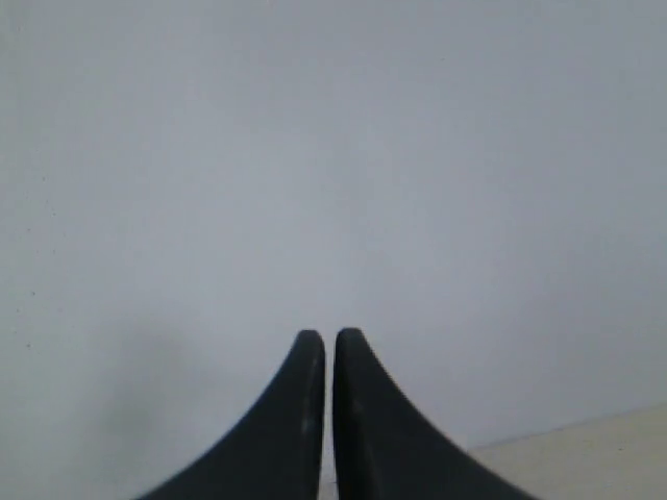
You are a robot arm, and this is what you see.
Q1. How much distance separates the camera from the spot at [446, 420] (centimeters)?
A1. Approximately 68.2 cm.

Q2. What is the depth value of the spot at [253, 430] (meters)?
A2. Approximately 0.077 m.

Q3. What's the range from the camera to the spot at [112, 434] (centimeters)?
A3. Approximately 71.0 cm.

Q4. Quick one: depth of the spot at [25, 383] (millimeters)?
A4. Approximately 711 mm.

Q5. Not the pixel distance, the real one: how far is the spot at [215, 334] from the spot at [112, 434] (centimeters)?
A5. Approximately 20.4 cm.

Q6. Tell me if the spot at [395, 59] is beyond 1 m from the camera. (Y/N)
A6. N.

